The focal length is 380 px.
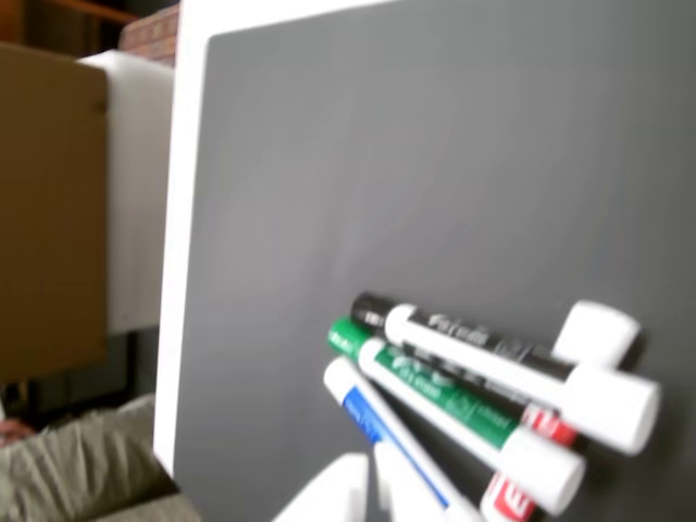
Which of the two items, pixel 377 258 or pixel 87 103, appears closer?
pixel 377 258

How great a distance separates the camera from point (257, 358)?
28.5 centimetres

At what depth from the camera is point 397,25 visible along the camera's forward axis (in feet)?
0.56

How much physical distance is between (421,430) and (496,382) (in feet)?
0.23

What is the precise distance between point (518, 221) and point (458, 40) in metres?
0.08

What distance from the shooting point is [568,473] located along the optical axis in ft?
0.35

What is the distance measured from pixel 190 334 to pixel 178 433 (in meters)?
0.12

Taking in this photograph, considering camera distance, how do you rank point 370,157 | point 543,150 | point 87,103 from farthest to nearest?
point 87,103, point 370,157, point 543,150

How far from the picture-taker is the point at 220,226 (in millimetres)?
309

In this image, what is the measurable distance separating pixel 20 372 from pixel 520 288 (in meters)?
0.73

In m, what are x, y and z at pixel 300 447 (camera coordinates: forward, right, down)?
(0.255, -0.030, 0.122)

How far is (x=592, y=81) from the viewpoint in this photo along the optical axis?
0.12 meters

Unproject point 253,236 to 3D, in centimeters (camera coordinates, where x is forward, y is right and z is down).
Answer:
(27.2, -6.6, -2.1)

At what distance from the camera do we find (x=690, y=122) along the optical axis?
4.12 inches

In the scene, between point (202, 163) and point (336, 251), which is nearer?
point (336, 251)

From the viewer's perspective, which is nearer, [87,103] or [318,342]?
[318,342]

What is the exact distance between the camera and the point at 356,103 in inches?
7.57

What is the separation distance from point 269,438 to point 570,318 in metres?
0.23

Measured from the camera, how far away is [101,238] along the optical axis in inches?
23.87

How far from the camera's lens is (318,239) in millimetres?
223

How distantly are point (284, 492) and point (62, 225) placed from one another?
0.52 meters

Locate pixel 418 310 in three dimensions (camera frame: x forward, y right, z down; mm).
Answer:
(164, 31, 19)

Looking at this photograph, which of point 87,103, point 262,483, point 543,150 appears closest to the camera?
point 543,150
